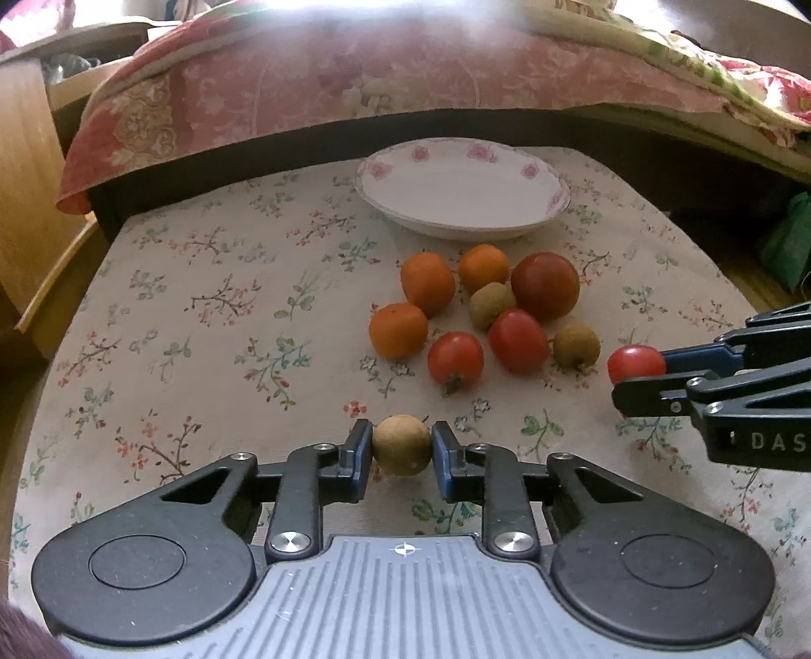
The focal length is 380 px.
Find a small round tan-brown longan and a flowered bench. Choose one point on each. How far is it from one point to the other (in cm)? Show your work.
Small round tan-brown longan: pixel (402, 445), depth ≈ 14.2 cm
Flowered bench: pixel (203, 315), depth ≈ 23.6 cm
Gap across the image ≈ 15.0 cm
Depth gap = 23.6 − 14.2 = 9.4 cm
Distance = √(gap across the image² + depth gap²) = √(15.0² + 9.4²) = 17.7 cm
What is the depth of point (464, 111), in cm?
37.4
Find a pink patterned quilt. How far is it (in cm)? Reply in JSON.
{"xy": [330, 92], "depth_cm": 33.0}
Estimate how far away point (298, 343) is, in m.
0.22
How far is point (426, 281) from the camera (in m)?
0.22
